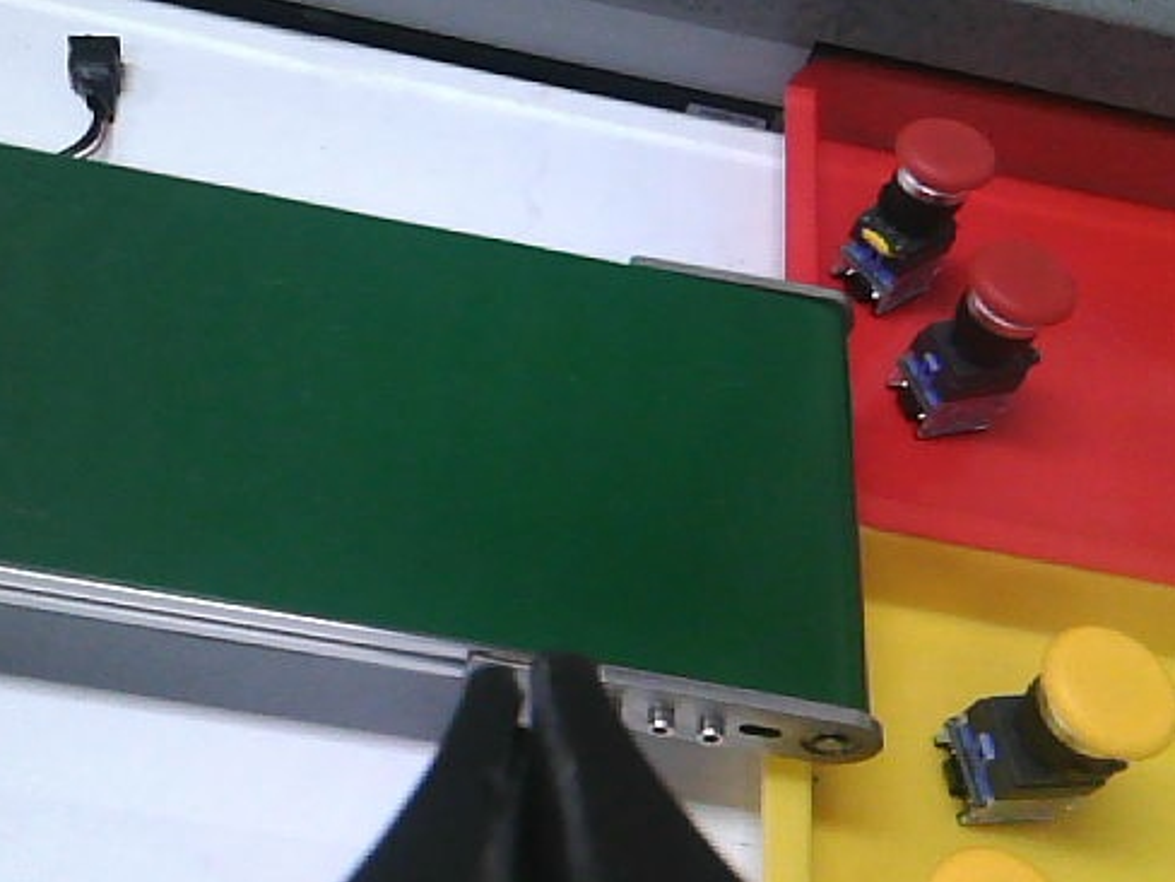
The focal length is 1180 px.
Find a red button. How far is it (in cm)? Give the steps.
Pixel: (947, 155)
Endpoints: (896, 156), (993, 156)
Span in pixels = 993 - 896 = 97 px
Physical span: about 3.6 cm
Depth = focal length * physical span / span in pixels = 1180 * 3.6 / 97 = 43.8 cm
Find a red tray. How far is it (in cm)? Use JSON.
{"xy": [1144, 459], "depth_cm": 46.9}
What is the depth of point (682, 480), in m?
0.35
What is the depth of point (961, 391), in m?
0.44
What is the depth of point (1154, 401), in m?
0.49
